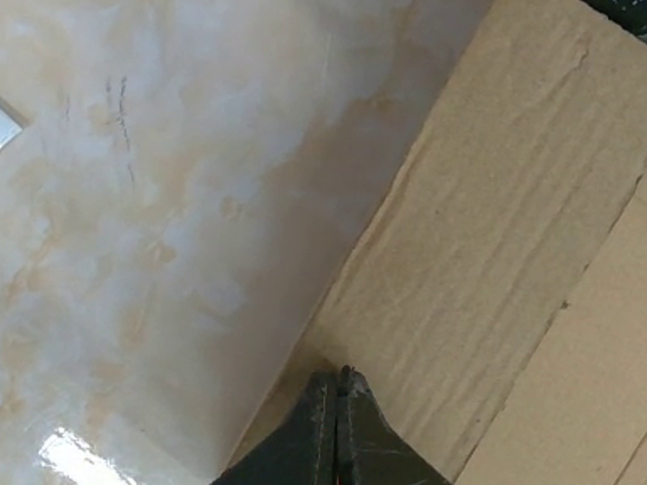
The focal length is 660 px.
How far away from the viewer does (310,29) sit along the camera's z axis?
231 mm

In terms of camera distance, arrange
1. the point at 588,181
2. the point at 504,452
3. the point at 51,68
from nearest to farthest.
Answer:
the point at 588,181 → the point at 51,68 → the point at 504,452

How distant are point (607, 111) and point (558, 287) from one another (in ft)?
0.127

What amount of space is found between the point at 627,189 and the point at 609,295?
119mm

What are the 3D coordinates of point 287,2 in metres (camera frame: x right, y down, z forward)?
(-0.012, -0.080, 0.229)

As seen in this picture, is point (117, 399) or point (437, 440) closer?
point (437, 440)

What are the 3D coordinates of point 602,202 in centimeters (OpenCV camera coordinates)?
(6.0, -0.8, 14.2)

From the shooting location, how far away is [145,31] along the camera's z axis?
0.225 meters

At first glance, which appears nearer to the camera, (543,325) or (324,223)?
(543,325)

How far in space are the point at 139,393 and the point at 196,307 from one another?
3.8 cm

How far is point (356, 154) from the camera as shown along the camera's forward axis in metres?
0.236

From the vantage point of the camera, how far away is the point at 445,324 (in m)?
0.145

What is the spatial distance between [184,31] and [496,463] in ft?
0.636

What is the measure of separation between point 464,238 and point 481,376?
0.031 metres

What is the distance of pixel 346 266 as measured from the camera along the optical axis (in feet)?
0.488

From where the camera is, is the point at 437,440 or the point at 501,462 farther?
the point at 501,462

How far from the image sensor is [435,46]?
0.774 feet

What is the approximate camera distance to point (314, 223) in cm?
23.6

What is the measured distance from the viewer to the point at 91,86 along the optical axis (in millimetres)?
225

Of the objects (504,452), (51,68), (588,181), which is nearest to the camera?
(588,181)

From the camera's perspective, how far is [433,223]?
5.79 inches

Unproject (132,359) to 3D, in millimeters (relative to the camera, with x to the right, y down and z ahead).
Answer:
(-68, 42, 233)

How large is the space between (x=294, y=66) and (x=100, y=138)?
0.229 ft
